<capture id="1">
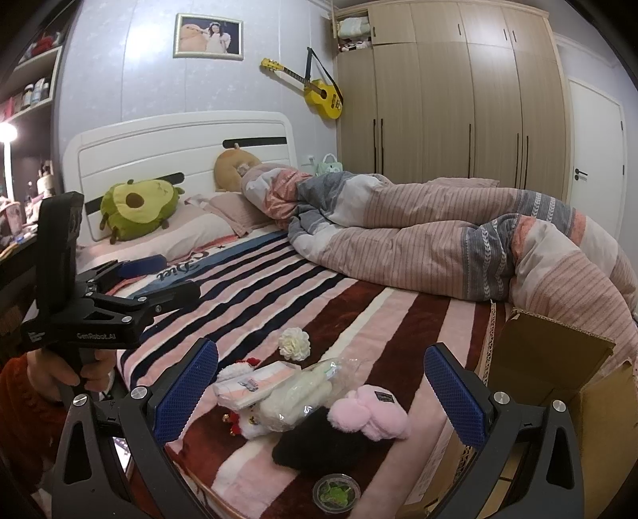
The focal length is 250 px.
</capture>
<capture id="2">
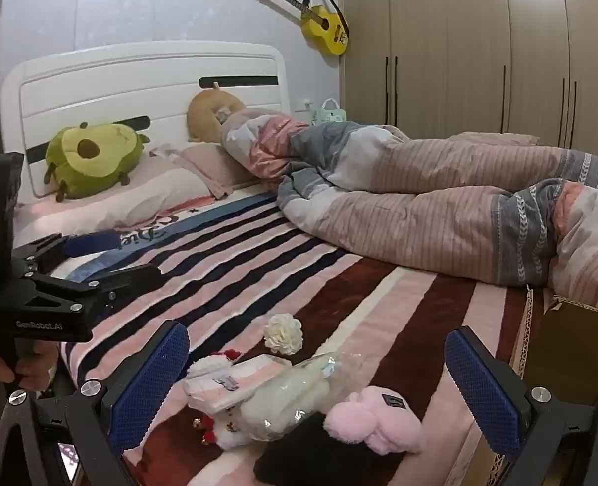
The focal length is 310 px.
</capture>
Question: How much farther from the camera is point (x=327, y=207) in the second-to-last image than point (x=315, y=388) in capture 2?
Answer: 20.6 in

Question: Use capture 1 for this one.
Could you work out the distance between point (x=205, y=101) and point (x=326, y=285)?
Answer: 52.9 in

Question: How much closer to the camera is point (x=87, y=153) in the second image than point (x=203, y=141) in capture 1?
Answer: 12.5 in

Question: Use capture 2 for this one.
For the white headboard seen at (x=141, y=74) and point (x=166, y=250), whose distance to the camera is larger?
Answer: the white headboard seen at (x=141, y=74)

